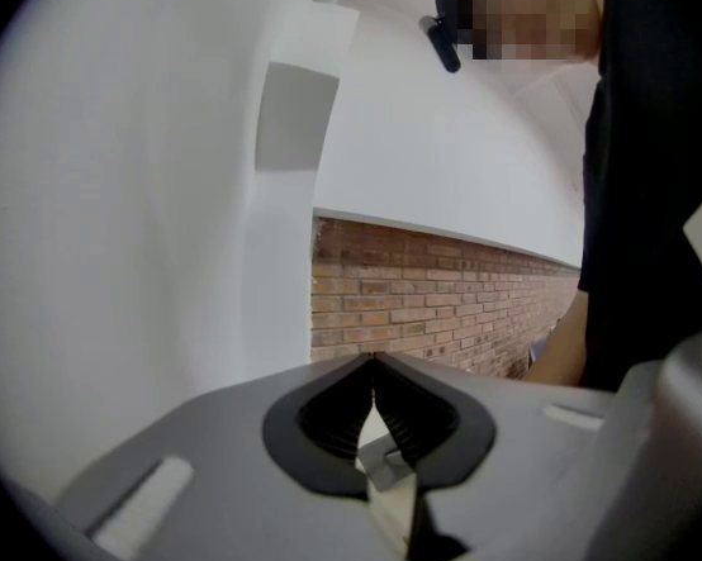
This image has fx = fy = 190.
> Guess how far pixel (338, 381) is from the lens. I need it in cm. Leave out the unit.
8.1
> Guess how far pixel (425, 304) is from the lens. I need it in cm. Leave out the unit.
77.1
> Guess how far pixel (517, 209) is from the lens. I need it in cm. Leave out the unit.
78.4
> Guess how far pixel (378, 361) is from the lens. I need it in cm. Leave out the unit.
10.2
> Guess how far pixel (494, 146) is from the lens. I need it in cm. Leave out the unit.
73.5
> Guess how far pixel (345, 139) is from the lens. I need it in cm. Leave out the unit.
48.5
